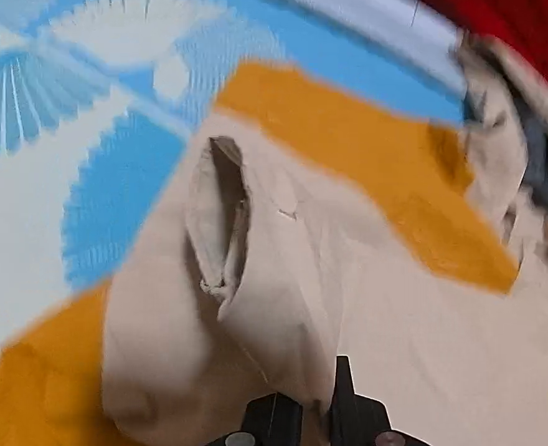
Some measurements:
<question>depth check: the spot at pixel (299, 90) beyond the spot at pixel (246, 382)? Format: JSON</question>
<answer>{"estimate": true}</answer>
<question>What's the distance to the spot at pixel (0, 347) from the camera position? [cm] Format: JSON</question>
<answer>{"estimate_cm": 16.1}</answer>
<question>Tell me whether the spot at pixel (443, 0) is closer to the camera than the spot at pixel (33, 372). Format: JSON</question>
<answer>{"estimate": false}</answer>
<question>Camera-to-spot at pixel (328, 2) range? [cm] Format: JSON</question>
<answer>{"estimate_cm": 37.5}</answer>
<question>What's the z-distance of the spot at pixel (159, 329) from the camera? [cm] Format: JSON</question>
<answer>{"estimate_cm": 16.8}</answer>
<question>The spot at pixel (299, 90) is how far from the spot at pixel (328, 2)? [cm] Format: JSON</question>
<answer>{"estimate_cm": 18.8}</answer>
